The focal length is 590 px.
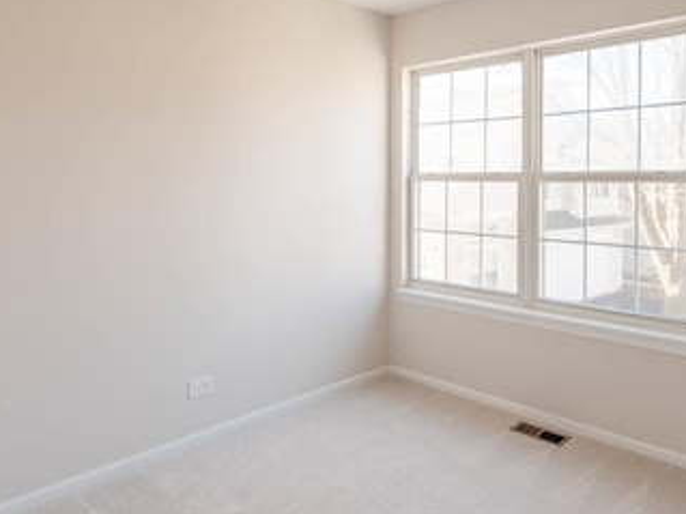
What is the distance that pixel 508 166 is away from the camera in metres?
3.64

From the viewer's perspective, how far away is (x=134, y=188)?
2959 mm

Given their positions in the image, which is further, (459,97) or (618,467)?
(459,97)

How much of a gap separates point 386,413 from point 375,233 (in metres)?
1.21

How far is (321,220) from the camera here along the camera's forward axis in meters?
3.82

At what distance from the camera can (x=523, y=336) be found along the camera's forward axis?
3.53 metres

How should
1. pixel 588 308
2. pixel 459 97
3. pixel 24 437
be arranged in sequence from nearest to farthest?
pixel 24 437 < pixel 588 308 < pixel 459 97

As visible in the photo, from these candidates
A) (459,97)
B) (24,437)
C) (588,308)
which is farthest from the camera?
(459,97)

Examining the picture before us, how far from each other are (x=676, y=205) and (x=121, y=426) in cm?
297

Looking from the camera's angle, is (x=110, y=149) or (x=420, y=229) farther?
(x=420, y=229)

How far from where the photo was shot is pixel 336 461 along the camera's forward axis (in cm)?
312

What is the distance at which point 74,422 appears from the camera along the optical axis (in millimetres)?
2903

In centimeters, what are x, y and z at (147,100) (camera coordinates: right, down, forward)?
(-96, -79, 294)

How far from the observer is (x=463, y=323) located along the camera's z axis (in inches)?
152

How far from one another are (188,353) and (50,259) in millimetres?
864

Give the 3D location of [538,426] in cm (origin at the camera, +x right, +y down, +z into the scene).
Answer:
(113, 95, 343)

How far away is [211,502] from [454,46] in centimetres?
290

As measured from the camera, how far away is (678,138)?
9.36 ft

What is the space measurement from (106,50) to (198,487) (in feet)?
6.79

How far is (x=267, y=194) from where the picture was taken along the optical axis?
3514mm

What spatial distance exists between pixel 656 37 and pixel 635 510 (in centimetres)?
227

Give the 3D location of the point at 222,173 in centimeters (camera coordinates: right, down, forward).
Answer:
(-65, -48, 329)
